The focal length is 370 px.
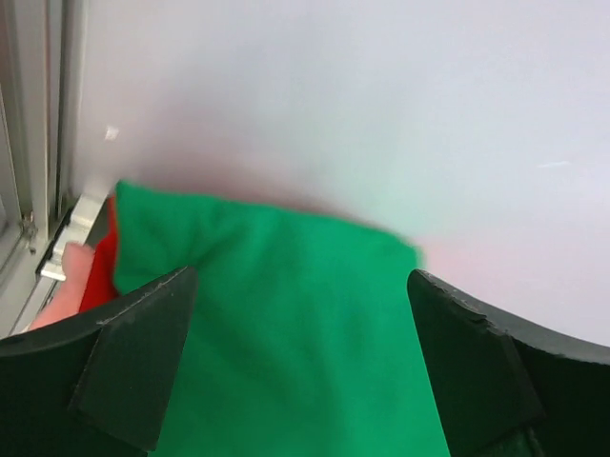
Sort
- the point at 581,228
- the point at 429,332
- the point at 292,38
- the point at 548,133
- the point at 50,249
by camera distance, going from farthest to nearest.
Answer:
the point at 50,249, the point at 581,228, the point at 548,133, the point at 292,38, the point at 429,332

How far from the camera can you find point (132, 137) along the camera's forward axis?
217 mm

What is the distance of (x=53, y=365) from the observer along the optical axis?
64mm

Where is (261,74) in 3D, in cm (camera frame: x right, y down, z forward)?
(-2.0, -7.1, 16.7)

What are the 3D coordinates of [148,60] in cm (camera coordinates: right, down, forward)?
(-7.2, -7.8, 16.8)

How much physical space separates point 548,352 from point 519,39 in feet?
0.399

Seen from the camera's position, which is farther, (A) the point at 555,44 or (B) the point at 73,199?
(B) the point at 73,199

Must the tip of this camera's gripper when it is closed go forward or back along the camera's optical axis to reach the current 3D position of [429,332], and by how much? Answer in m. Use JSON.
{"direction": "back", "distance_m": 0.022}

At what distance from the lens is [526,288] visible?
33.0 cm

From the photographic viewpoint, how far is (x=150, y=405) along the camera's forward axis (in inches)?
4.19

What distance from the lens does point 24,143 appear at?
192 mm

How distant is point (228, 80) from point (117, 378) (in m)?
0.136

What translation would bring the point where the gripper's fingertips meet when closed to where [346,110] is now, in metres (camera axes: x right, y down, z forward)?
(0.021, -0.078, 0.030)

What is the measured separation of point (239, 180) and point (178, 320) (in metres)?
0.129

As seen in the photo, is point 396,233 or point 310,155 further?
point 396,233

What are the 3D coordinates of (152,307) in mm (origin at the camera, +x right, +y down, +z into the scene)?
(-44, 22, 106)

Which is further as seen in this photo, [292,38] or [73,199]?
[73,199]

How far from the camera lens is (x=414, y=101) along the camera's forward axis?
16.9cm

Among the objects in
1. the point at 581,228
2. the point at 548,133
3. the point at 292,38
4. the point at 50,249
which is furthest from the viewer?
the point at 50,249

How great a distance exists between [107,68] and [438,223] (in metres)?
0.215

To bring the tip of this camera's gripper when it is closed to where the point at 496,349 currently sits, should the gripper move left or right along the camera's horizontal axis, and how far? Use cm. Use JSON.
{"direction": "right", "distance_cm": 4.5}

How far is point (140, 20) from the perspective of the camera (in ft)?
0.496

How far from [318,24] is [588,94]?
0.116m

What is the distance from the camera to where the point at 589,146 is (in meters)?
0.177

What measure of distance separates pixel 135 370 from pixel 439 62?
6.07 inches

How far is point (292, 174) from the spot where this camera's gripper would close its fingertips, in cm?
9.7

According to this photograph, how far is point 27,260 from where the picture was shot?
265 mm
